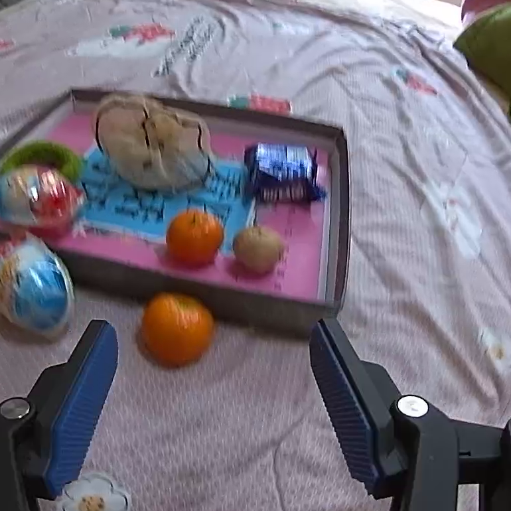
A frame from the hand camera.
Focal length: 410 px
> A caption banner slides in from one edge of the photo. From which edge, top or bottom, must it come to cover the blue snack packet at 281,172 before the toy egg at 30,286?
A) bottom
B) top
B)
> Turning the picture 90 degrees anticlockwise into portrait, which half would hold the toy egg at 30,286, the bottom or top?
A) top
B) bottom
B)
> If you average the pixel positions of the toy egg at 30,286 and the blue snack packet at 281,172, is the result to the left or right of the blue snack packet at 281,172?
A) right
B) left
B)
> Shove the blue snack packet at 281,172 toward the tangerine at 178,325: does it go right or left in this picture?
A) left
B) right
A)
> If a horizontal line sweeps up the photo from its bottom edge, which would it touch first, the blue snack packet at 281,172 or the toy egg at 30,286?
A) the toy egg
B) the blue snack packet
A)
> Where should a text box go to avoid covering the tangerine at 178,325, left or right?
A) right
B) left
A)
